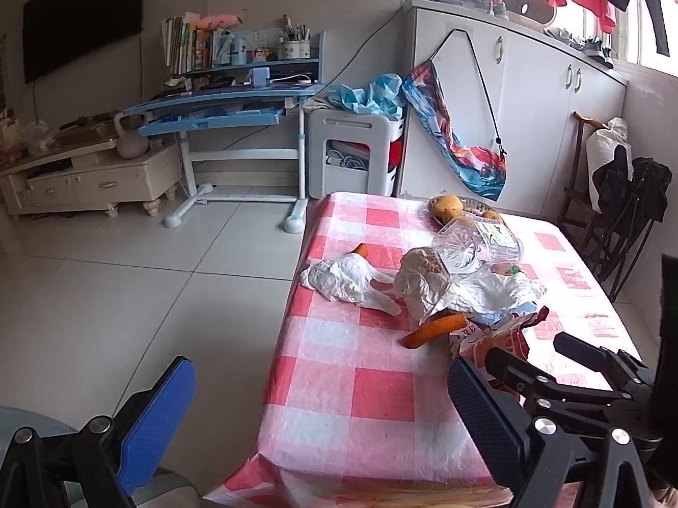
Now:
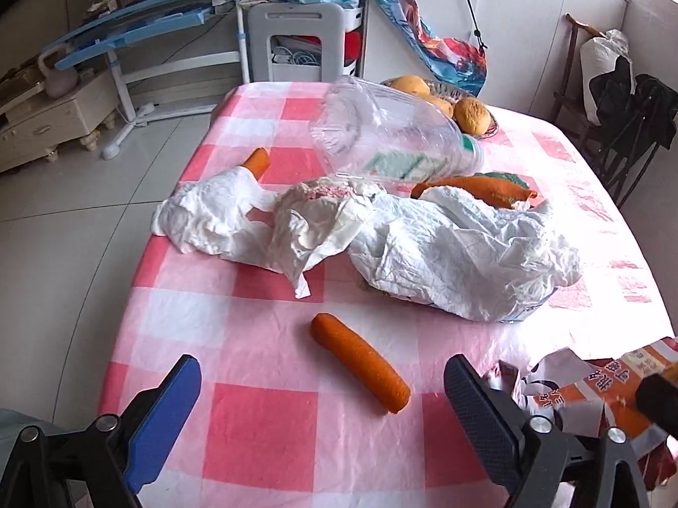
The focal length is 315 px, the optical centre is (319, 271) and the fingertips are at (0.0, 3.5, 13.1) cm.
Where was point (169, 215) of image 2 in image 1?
[318, 277]
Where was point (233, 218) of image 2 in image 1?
[363, 283]
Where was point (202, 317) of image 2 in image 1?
[342, 334]
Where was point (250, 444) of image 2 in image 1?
[377, 398]
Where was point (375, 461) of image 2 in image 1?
[445, 407]
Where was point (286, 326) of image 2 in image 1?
[391, 341]
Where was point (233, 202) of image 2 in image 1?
[362, 274]
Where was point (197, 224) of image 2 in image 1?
[341, 284]
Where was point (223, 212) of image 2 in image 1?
[357, 279]
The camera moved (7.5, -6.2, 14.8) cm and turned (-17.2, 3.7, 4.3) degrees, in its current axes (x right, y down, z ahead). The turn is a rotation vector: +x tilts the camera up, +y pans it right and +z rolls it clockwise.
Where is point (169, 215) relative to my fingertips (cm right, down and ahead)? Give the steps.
Match in image 1: (318, 277)
Lens distortion: too large to triangulate
Depth by eye ≈ 21.5 cm
Right of the camera ≈ -11.3 cm
Down from the camera ≈ -4.2 cm
From the fingertips = (right, down, depth) - fingertips = (-11.3, -4.2, 21.5) - (0.0, 3.5, 13.1) = (-11.3, -7.7, 8.4) cm
If I closed now, would that point be between the fingertips? no
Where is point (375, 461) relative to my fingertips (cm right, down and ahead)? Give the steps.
Match in image 1: (445, 407)
Lens distortion: noticeable, but triangulation still works here
With the camera's turn undone = (445, 407) rotated by (17.2, -3.7, -4.3) degrees = (419, 295)
Disparity in y = 295 - 461 = -166 px
Pixels from centre = 295 - 271 = 24 px
Depth = (focal length · move down - pixels from centre · move ahead) / disparity = (315 · (-6.2) - 24 · 14.8) / (-166) = (-1953 - 355.2) / (-166) = -2308.2 / (-166) = 13.9 cm
Right of the camera ≈ 2.8 cm
Down from the camera ≈ 9.8 cm
From the fingertips = (right, down, depth) - fingertips = (2.8, 9.8, 13.9) - (0.0, 3.5, 13.1) = (2.8, 6.3, 0.8) cm
If I closed now, would that point be between the fingertips? no
